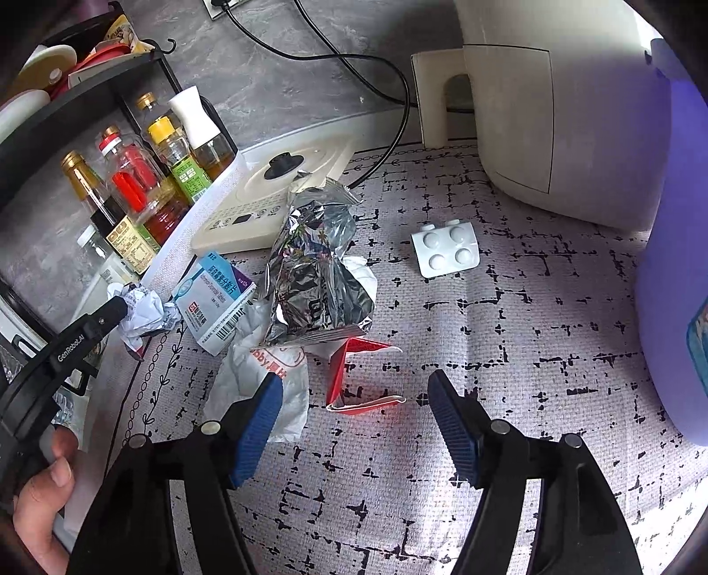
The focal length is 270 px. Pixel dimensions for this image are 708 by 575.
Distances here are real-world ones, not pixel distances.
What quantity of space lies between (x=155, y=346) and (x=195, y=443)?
234 mm

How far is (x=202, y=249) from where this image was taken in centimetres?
25.9

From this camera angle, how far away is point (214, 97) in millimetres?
308

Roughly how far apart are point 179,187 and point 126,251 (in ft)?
0.415

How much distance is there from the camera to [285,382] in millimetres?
155

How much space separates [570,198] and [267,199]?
0.935 ft

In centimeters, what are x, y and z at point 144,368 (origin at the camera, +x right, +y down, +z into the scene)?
(-21.6, 6.7, 21.4)

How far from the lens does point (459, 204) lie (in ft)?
0.695

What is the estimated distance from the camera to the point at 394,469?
0.112 m

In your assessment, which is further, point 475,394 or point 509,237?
point 509,237

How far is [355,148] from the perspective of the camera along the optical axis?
0.312 metres

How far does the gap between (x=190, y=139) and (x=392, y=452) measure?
1.498 feet

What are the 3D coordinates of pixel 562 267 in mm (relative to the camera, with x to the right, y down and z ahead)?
(143, -24, 145)

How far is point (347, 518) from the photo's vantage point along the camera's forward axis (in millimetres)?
101

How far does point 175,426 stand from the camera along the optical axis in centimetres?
16.1

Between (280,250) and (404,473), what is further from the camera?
(280,250)

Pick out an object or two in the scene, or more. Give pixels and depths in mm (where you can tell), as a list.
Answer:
- folded red carton (338,376): 148 mm
- white blister pack (444,247): 164 mm
- cream appliance (562,97)
- black rack (80,105)
- crinkled silver foil bag (312,265): 148 mm
- white paper wrapper (292,404): 141 mm

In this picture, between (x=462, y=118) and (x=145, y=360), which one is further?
(x=462, y=118)
